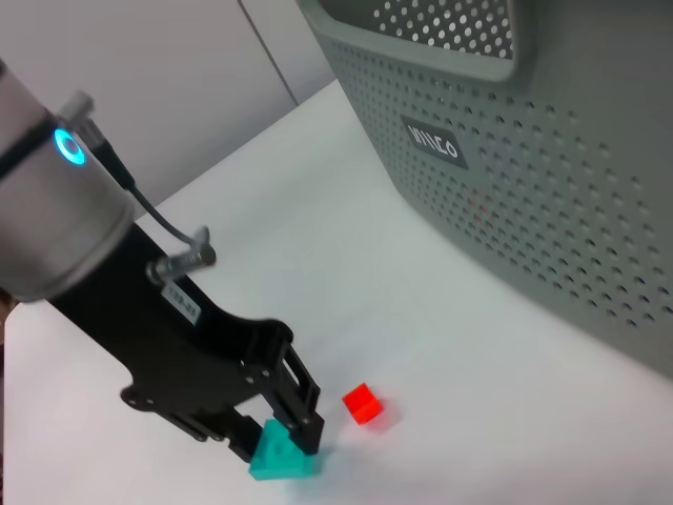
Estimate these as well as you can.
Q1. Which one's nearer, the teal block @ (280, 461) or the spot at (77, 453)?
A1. The teal block @ (280, 461).

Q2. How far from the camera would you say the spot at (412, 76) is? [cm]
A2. 28.5 centimeters.

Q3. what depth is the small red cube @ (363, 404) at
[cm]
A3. 33.0 centimeters.

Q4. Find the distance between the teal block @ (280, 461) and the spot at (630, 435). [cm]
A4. 15.9 centimeters.

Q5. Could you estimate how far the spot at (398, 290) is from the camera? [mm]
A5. 402 millimeters.

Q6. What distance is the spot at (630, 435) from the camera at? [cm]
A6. 26.5 centimeters.

